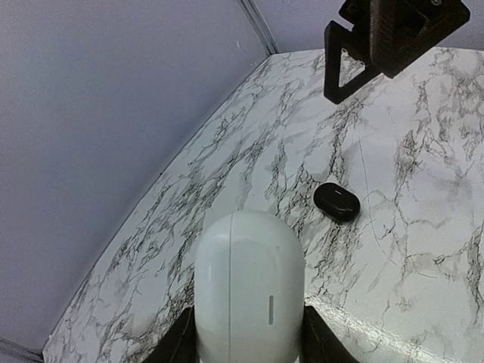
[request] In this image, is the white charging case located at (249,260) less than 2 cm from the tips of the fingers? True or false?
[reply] false
